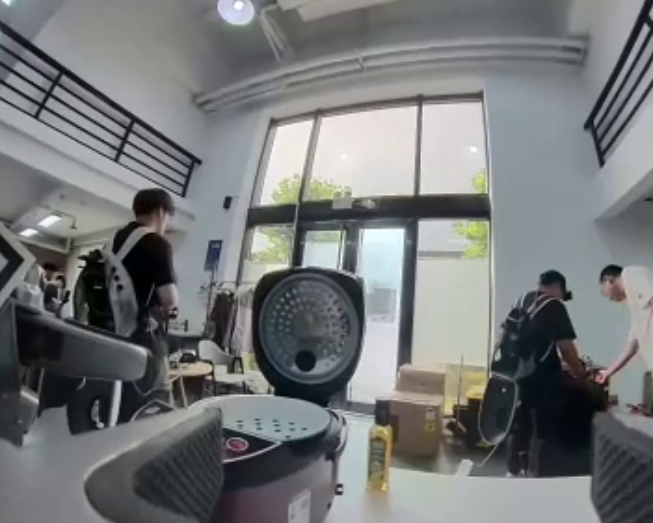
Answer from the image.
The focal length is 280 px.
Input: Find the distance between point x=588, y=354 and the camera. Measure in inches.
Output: 73.8 inches
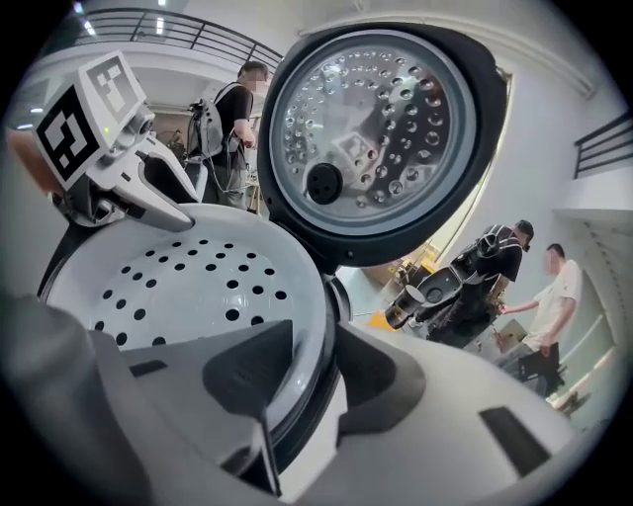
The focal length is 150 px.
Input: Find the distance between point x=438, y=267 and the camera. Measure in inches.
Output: 75.1 inches
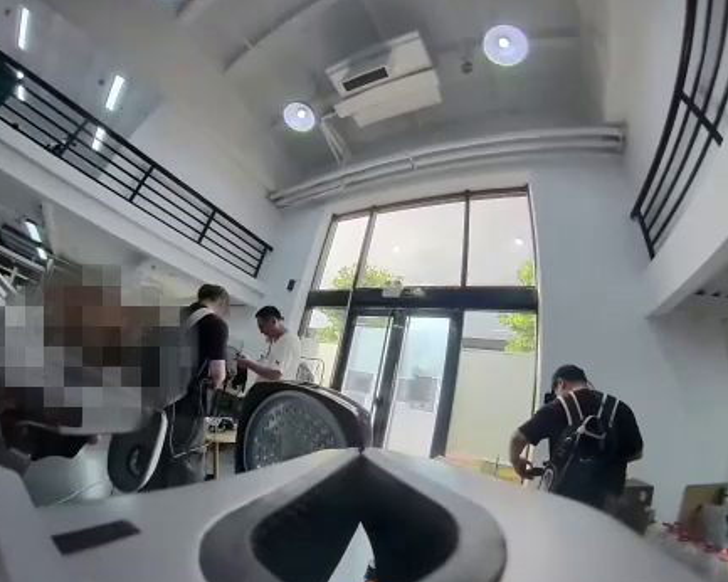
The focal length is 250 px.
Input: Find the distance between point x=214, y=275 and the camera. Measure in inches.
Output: 158.1 inches
